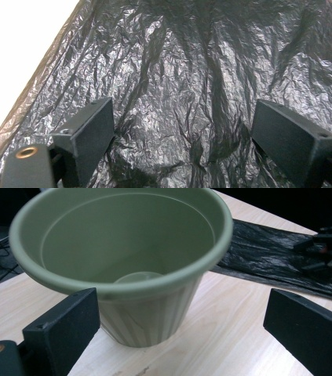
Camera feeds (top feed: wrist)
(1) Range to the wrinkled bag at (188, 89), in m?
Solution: 0.119 m
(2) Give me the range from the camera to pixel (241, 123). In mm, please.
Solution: 107 mm
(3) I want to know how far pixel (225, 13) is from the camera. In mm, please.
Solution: 155 mm
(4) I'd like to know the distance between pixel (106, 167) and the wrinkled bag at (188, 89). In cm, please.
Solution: 7.0 cm
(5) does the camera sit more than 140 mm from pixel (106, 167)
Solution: nope
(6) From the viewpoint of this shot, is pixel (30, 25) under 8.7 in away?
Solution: yep
